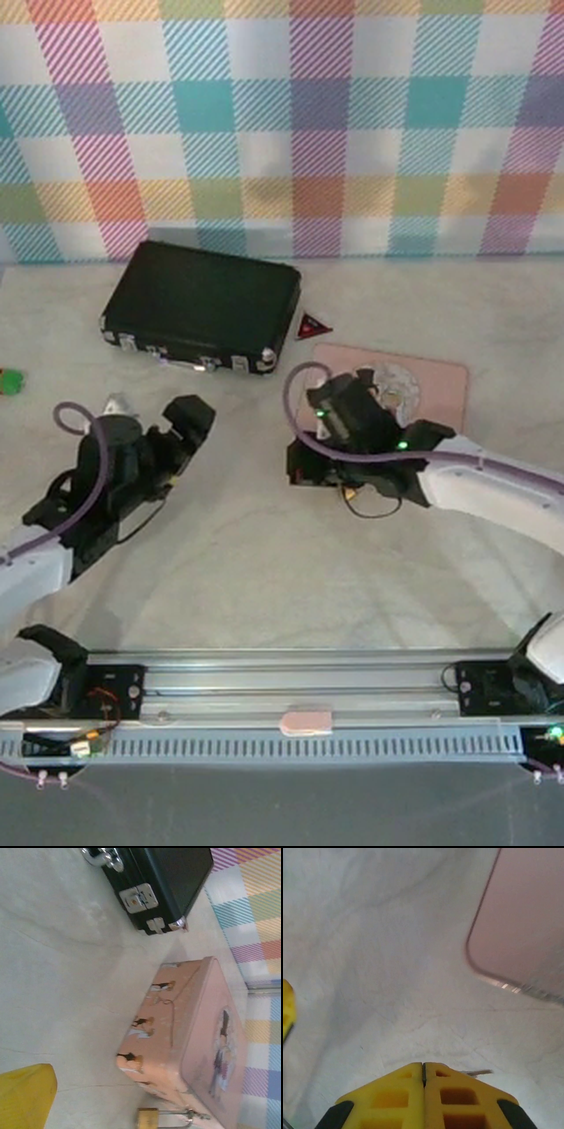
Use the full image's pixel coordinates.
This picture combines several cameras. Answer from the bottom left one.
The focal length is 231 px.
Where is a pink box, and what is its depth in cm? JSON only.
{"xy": [189, 1041], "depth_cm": 24.1}
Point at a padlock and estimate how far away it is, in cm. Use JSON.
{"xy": [148, 1118], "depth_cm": 28.5}
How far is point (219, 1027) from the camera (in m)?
0.324
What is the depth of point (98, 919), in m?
0.253
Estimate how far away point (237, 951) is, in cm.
74.1
